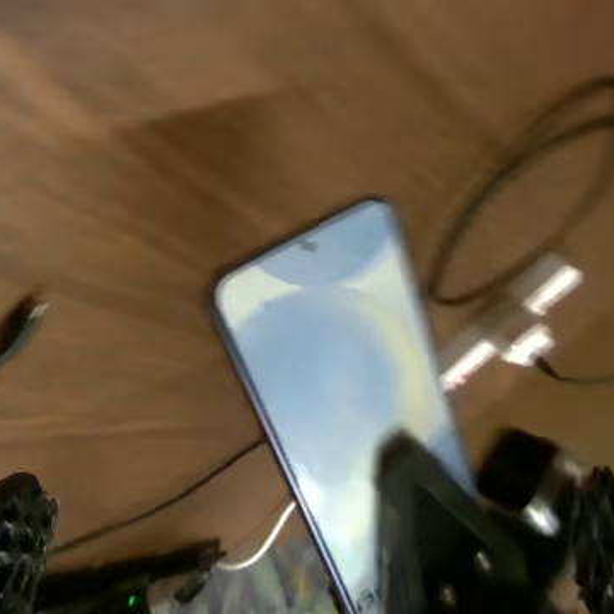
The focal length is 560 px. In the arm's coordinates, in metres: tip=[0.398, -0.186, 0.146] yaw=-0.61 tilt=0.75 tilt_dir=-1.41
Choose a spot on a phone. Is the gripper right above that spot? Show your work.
Phone: pixel (316, 304)
Going straight down, the gripper lands at: (49, 65)
Error right in the image ≈ 0.043 m
Error up in the image ≈ -0.054 m
Image right, in the arm's axes = (cos(yaw), sin(yaw)) = (cos(-0.61), sin(-0.61)) = (0.820, -0.573)
Image up, in the arm's axes = (-sin(yaw), cos(yaw)) = (0.573, 0.820)
Move = error right · image right + error up · image up = 0.043 · (0.820, -0.573) + (-0.054) · (0.573, 0.820) = (0.004, -0.069) m
New position = tip + move = (0.398, -0.186) + (0.004, -0.069) = (0.402, -0.255) m
Distance to move = √(0.004² + (-0.069)²) = 0.069 m
Lined up (within 0.02 m)? 0.069 ≥ 0.02, so no
